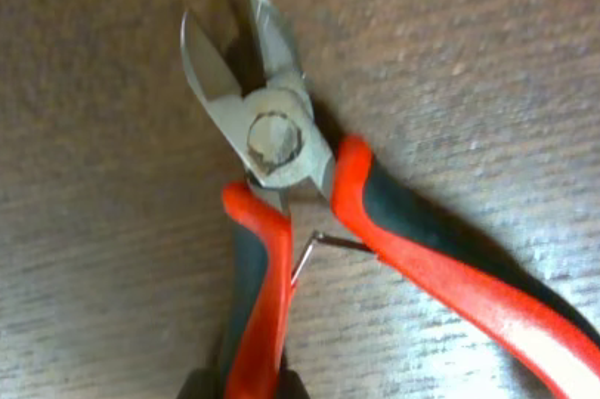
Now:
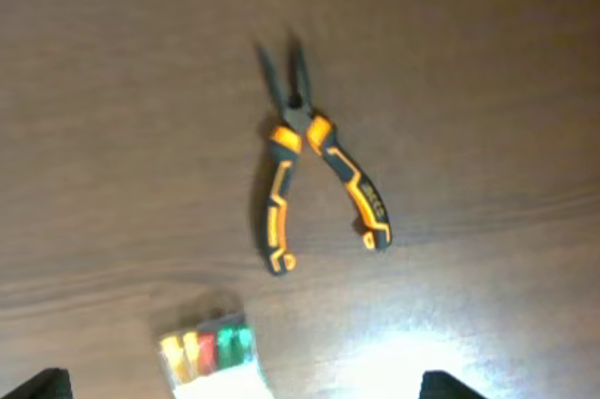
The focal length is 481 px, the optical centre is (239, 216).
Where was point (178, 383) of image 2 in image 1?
out of view
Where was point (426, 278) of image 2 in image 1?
out of view
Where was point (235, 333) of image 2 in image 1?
out of view
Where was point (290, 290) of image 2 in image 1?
out of view
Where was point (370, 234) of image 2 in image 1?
out of view
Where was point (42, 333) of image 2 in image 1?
out of view
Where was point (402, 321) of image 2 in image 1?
out of view
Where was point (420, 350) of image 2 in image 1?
out of view
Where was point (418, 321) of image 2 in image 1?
out of view
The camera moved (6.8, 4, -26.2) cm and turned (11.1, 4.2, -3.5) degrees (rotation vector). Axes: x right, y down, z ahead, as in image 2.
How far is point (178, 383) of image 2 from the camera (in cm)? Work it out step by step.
In image 1: out of view, so can't triangulate
Estimated depth ≈ 34.8 cm
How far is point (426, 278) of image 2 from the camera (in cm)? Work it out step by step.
In image 1: out of view, so can't triangulate
Estimated depth ≈ 35.9 cm
